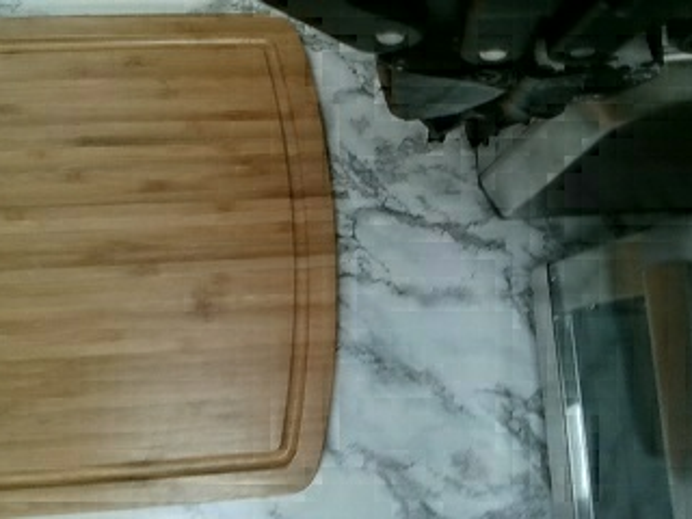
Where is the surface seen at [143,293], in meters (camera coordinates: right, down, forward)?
(-0.118, 0.020, 0.389)

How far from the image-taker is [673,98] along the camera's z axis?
10.70 inches

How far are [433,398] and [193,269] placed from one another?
0.166m

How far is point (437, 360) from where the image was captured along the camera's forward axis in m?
0.416

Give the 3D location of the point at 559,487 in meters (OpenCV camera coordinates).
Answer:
(0.118, 0.126, 0.373)

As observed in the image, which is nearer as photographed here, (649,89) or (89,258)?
(649,89)

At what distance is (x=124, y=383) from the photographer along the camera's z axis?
0.379 meters

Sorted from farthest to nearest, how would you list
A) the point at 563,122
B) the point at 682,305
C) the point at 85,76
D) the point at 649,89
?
the point at 85,76, the point at 563,122, the point at 649,89, the point at 682,305

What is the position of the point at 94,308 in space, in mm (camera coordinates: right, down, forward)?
(-145, 28, 385)

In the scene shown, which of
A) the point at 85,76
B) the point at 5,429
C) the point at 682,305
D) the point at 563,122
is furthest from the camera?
the point at 85,76

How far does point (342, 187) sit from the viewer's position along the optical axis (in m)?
0.432

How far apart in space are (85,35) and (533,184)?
0.286 metres

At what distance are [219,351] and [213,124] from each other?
0.458 feet

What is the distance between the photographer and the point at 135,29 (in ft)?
1.370

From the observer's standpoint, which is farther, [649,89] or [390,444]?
[390,444]

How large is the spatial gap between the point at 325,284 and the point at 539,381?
14.9 centimetres

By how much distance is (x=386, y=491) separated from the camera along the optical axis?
0.399m

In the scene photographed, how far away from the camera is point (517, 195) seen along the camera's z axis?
383 millimetres

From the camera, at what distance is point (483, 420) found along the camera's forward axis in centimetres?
41.2

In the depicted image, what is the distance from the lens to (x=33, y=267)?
387 millimetres

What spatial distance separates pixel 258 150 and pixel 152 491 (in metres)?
0.207

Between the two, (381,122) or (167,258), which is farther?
(381,122)

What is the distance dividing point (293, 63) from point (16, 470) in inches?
11.30
